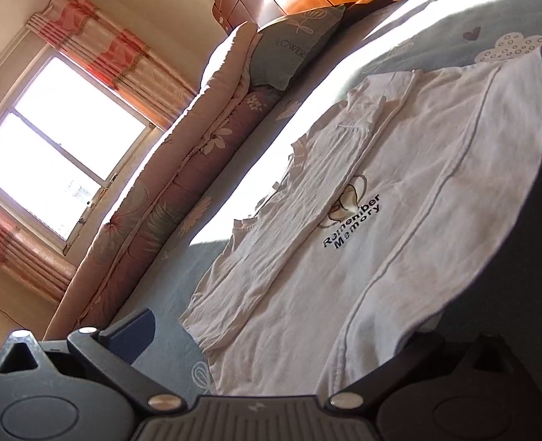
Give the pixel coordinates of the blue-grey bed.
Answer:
(176, 290)

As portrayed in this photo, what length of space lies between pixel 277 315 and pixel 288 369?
0.066m

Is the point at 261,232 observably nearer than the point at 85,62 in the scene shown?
Yes

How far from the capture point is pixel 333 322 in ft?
0.775

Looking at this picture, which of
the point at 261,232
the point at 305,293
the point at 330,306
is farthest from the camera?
the point at 261,232

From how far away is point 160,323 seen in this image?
54.9 cm

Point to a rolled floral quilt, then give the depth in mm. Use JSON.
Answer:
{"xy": [176, 190], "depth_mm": 990}

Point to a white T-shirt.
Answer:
[384, 248]

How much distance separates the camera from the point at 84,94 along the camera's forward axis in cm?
221.4

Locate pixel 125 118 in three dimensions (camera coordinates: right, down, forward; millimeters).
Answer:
(-1258, -906, 2391)

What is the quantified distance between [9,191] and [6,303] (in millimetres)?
1008

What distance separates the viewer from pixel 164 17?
2058mm

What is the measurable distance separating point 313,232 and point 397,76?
27.1 cm

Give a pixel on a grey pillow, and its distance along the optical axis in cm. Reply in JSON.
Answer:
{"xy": [293, 49], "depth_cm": 91.1}

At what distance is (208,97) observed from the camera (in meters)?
1.011

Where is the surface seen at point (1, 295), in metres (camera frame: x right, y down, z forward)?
(-2.253, 0.594, 1.798)

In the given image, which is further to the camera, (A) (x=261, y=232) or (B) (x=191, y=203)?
(B) (x=191, y=203)

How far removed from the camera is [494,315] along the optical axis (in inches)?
5.40

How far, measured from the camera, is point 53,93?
6.880 feet

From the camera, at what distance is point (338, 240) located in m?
0.294

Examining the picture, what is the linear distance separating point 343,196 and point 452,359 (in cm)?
27.8
